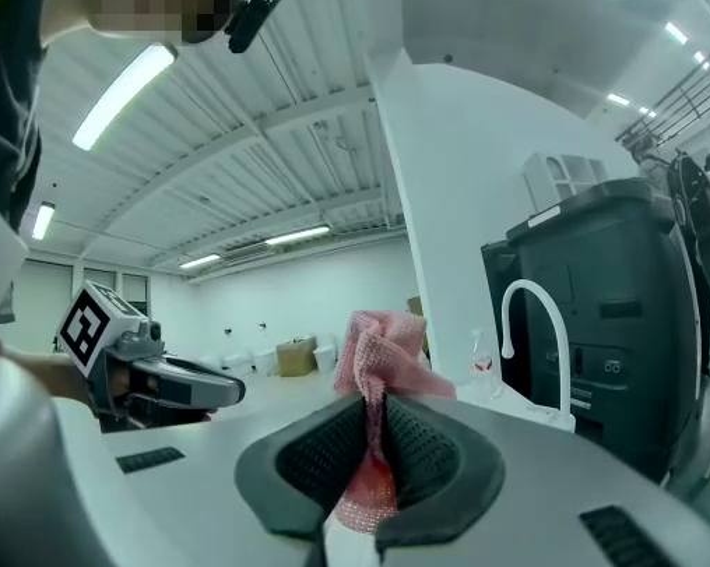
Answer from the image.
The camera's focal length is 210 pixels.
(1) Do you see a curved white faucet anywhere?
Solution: yes
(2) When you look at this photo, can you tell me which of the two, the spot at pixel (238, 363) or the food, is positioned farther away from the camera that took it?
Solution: no food in view
